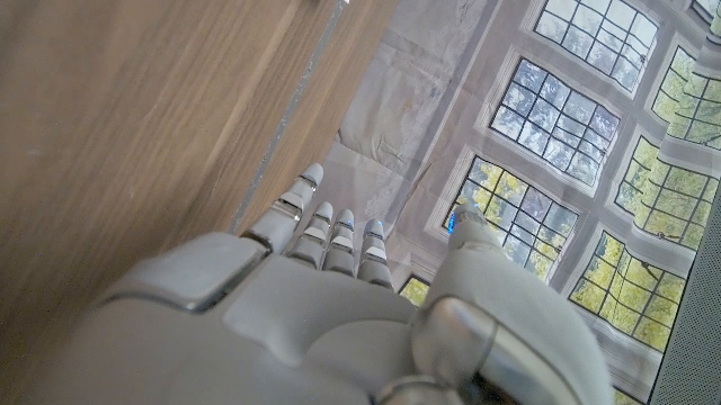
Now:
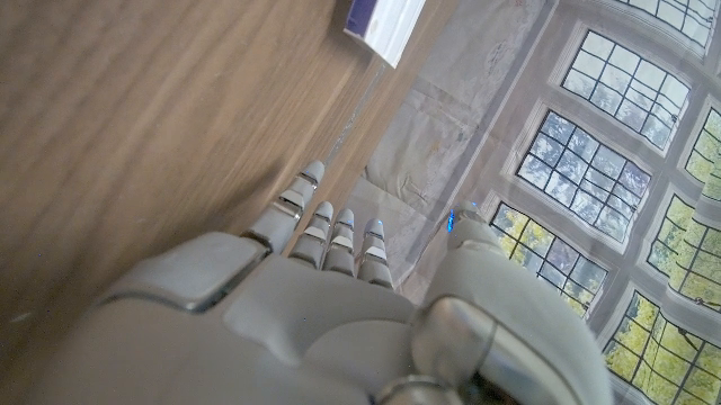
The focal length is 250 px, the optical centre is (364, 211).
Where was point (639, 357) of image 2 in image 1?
[605, 291]
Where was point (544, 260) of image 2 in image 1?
[518, 209]
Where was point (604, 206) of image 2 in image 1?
[575, 152]
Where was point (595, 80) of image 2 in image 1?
[567, 22]
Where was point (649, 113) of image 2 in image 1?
[619, 54]
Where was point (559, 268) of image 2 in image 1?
[533, 215]
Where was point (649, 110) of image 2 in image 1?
[619, 52]
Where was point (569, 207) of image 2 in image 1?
[542, 156]
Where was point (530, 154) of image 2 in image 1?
[502, 106]
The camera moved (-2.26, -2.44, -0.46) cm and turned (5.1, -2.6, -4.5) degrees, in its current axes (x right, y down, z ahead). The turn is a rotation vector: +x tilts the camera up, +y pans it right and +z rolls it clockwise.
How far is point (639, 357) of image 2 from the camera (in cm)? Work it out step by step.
Same point in image 1: (605, 291)
Lens distortion: small, but non-square pixels can throw off triangulation
Depth by eye ≈ 52.9 cm
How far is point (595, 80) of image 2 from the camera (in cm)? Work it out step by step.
Same point in image 1: (567, 22)
Lens distortion: small, but non-square pixels can throw off triangulation
Depth by eye ≈ 58.3 cm
